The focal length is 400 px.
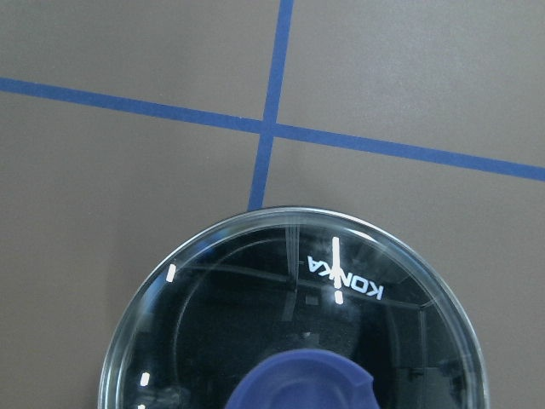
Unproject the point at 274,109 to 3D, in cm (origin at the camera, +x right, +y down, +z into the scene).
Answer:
(0.2, -7.1, 28.9)

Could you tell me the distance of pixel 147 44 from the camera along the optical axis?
11.52 inches

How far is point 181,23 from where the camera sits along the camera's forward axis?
0.295 m

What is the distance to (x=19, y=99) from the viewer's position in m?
0.285

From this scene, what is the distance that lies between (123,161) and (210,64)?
95 millimetres

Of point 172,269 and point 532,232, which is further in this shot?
point 532,232

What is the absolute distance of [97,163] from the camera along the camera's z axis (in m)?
0.280

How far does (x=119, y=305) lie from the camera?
26.8 centimetres

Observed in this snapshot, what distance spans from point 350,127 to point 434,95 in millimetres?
69

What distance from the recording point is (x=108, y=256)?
272 mm

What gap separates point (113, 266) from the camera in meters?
0.271

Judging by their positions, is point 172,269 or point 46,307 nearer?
point 172,269

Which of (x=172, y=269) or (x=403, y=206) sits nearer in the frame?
(x=172, y=269)

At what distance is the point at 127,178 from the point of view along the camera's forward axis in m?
0.279

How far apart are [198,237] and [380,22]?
0.704ft

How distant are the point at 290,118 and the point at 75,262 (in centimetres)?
18.1

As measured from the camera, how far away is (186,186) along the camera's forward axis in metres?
0.280

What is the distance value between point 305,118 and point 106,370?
20.4cm

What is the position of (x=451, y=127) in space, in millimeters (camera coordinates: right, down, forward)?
(132, -58, 291)

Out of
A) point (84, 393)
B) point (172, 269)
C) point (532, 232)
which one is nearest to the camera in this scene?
point (172, 269)

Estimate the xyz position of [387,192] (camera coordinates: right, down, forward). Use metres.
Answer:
(0.083, -0.009, 0.283)

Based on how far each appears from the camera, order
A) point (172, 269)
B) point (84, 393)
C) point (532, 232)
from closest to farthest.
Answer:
point (172, 269)
point (84, 393)
point (532, 232)

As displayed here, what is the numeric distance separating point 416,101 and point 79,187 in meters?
0.251
